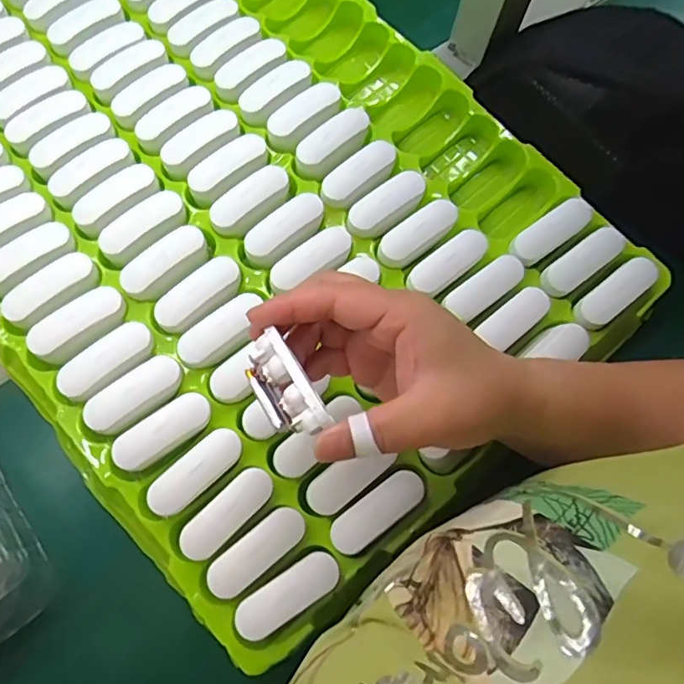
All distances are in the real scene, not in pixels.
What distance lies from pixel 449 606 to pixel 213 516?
0.147 metres

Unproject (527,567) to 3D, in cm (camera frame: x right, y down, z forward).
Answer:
(7.8, 9.6, 24.5)

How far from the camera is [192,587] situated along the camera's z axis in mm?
335

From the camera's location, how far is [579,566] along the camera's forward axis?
0.233m

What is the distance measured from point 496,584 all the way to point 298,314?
15.2cm

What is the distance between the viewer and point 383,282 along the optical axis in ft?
1.312

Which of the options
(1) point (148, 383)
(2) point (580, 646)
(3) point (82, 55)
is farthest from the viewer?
(3) point (82, 55)

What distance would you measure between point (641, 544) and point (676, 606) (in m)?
0.026

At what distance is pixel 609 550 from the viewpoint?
0.235m

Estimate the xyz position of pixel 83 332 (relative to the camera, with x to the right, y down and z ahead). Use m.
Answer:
(-0.171, -0.006, 0.363)

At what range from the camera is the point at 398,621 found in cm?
26.6

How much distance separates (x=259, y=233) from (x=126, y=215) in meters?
0.095

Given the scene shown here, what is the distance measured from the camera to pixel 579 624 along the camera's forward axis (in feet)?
0.740

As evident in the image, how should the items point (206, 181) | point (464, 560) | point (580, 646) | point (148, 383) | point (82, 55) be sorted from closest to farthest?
point (580, 646) → point (464, 560) → point (148, 383) → point (206, 181) → point (82, 55)

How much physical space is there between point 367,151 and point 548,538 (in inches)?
11.31

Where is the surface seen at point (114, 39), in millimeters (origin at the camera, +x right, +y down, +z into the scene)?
(-183, -242, 441)

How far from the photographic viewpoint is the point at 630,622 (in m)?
0.212

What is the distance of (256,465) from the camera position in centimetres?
36.2

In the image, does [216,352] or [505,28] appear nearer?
[216,352]

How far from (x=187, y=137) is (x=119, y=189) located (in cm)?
6.4

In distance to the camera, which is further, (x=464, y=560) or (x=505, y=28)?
(x=505, y=28)

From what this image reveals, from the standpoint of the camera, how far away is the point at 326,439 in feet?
0.871

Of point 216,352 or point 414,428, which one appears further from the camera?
point 216,352
